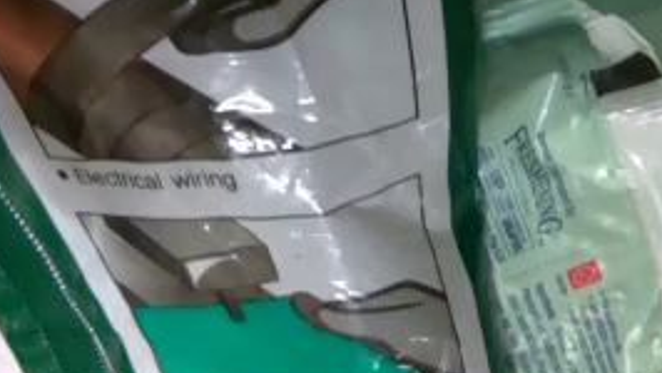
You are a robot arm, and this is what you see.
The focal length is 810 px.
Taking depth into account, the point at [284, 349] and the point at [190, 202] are 1.2 inches apart.
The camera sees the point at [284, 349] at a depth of 4.9 inches.
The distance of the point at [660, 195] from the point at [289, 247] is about 2.2 inches.
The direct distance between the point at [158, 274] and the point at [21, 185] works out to 0.9 inches.
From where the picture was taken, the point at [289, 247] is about 4.4 inches away.
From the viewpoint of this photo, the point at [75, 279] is 5.1 inches away.
